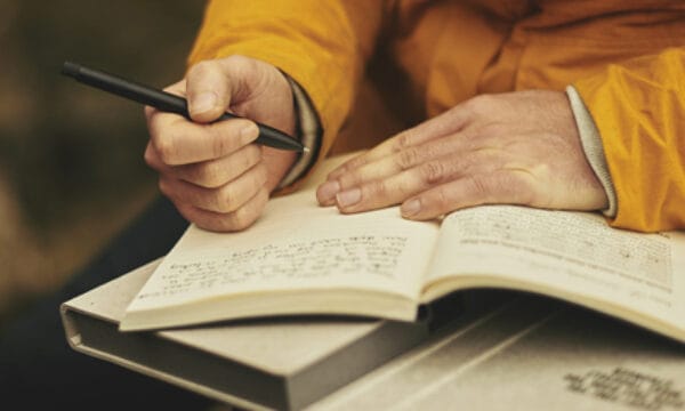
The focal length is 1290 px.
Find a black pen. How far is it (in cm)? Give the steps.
Position in the image: (167, 101)
Edge pixels: (62, 66), (306, 148)
Apparent span = sqrt((306 - 62)^2 + (148 - 66)^2) = 257 px
Physical span: about 13.0 cm
Depth = focal length * physical span / apparent span = 1290 * 13.0 / 257 = 65.3 cm
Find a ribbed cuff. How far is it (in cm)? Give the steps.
Position in the image: (593, 147)
Edge pixels: (571, 86), (615, 215)
Apparent span = sqrt((615 - 571)^2 + (215 - 86)^2) = 136 px
Physical span: about 7.0 cm
Depth = focal length * physical span / apparent span = 1290 * 7.0 / 136 = 66.4 cm
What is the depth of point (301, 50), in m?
0.756
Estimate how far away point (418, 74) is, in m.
0.803
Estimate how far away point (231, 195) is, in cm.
66.6
